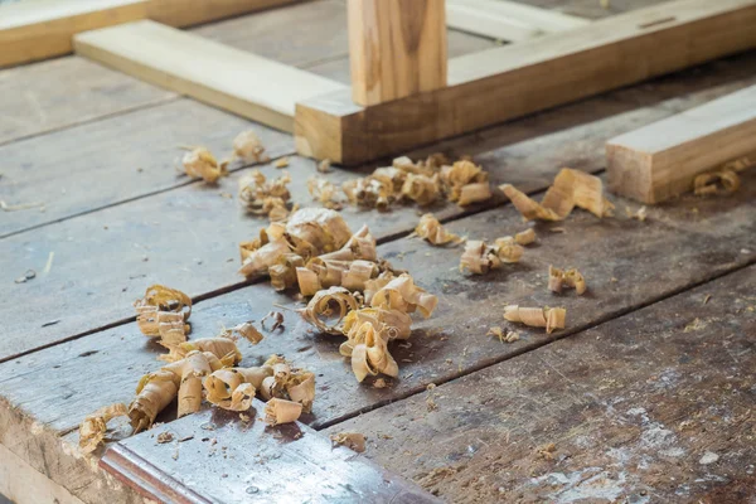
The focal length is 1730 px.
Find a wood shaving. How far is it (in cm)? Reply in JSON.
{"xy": [562, 197], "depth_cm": 143.2}
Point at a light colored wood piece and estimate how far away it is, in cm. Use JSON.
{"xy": [206, 71], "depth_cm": 173.3}
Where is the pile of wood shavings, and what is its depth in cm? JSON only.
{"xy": [420, 183], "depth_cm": 144.8}
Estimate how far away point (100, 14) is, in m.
1.920
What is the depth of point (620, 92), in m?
1.695
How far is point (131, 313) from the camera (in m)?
1.285
